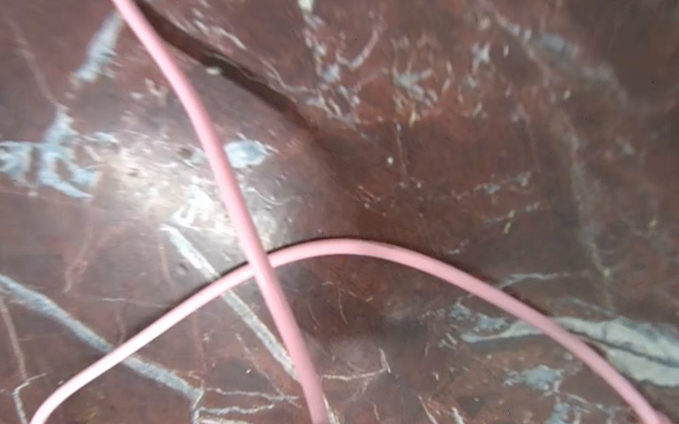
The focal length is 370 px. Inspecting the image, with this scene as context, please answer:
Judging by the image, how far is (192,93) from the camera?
0.100 m

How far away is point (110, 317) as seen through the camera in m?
0.121

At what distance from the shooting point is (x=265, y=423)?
0.130 meters

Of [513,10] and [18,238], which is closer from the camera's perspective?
[513,10]

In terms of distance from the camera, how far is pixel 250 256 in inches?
3.88

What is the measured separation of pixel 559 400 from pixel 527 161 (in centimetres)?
7.5

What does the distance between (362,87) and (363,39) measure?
10 mm

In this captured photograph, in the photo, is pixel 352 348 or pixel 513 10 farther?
pixel 352 348

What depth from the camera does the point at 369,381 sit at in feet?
0.405

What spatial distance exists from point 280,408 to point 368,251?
6.4 cm

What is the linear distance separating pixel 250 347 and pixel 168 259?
0.125ft

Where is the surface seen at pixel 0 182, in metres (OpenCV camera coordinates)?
(-0.104, -0.008, 0.110)

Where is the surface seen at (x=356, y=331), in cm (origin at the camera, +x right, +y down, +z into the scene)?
(0.5, 3.6, 11.9)

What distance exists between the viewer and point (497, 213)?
107 mm

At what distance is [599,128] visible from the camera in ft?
0.328

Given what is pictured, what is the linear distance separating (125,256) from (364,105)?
0.279ft

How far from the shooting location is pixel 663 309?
0.112 metres

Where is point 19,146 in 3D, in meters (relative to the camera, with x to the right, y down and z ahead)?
(-0.095, -0.018, 0.107)

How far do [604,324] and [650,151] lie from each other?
0.156 ft

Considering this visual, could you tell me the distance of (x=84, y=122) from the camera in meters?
0.104
